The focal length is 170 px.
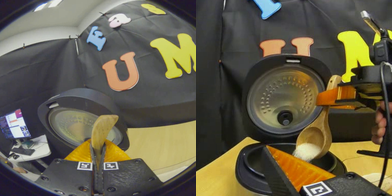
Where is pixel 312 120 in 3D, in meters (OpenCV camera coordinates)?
(0.052, 0.066, 0.427)

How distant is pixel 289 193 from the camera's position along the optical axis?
86 mm

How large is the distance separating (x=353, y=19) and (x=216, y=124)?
1.095 metres

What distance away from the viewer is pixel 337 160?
0.314 m

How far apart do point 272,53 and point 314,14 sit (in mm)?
377

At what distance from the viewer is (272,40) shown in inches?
36.99

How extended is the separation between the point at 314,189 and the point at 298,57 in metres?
0.303

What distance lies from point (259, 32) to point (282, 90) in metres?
0.750

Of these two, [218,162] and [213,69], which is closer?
[218,162]

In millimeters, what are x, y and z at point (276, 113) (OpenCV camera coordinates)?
(-43, 44, 410)

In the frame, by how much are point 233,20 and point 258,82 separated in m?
0.875

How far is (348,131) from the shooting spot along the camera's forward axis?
32.89 inches

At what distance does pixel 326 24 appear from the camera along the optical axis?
83.5 centimetres

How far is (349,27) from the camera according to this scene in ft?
2.585

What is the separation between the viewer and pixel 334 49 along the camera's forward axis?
2.741 feet

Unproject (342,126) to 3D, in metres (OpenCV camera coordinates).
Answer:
(0.267, 0.167, 0.836)

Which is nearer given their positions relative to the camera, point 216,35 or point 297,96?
point 297,96

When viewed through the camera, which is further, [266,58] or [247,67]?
[247,67]

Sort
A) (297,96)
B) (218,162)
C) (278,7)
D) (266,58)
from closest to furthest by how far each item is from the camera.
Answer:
(266,58) < (297,96) < (218,162) < (278,7)

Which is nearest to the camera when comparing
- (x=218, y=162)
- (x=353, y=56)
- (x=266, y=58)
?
(x=266, y=58)

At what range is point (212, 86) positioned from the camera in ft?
2.995

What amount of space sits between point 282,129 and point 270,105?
7.8 cm

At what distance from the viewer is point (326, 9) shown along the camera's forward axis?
2.694 ft
